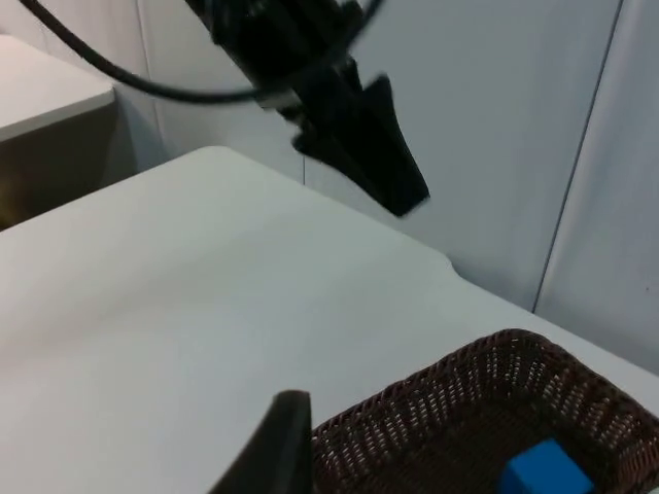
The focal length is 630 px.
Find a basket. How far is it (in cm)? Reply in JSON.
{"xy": [412, 413], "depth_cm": 57.9}
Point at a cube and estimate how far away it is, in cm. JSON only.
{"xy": [545, 474], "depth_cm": 50.2}
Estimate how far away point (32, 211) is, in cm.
145.9
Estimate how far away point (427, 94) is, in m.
0.739
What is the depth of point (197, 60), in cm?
100.9
